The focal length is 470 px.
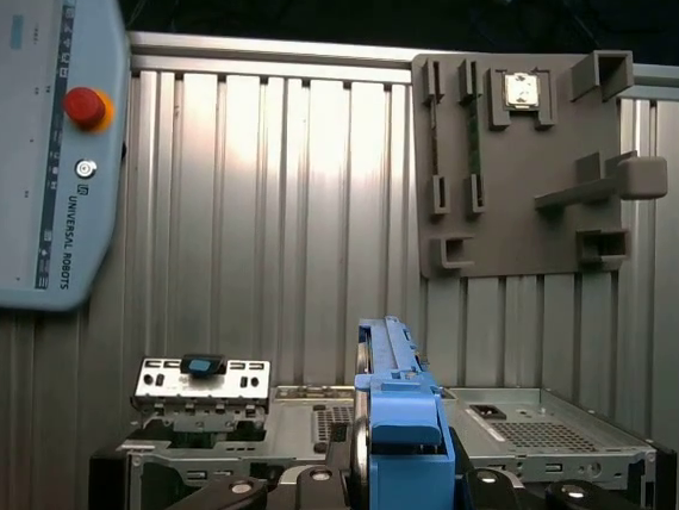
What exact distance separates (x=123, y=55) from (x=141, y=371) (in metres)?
0.28

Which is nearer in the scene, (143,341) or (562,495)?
(562,495)

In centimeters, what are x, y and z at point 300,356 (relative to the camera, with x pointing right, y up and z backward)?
(-3.7, -9.7, -44.8)

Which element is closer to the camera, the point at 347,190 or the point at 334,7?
the point at 347,190

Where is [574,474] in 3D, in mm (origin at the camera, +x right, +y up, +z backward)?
(147, -138, -286)

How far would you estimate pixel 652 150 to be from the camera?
47.4 centimetres

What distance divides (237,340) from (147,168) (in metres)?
0.18

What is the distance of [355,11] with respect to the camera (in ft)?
4.11

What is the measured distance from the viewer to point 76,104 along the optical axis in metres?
0.39

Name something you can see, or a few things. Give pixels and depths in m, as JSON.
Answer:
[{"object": "grey fixture plate", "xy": [521, 173], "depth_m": 0.457}, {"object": "teach pendant", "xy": [38, 137], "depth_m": 0.411}]

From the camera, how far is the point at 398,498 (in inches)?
4.26

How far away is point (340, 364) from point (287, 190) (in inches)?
6.82

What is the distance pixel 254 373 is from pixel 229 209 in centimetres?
18.2

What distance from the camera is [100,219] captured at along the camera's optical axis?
1.336ft

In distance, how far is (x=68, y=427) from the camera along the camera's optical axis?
1.432 feet

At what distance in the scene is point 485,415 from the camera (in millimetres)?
403

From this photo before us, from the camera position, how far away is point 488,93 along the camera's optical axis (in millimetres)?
451

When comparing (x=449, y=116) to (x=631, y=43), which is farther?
(x=631, y=43)
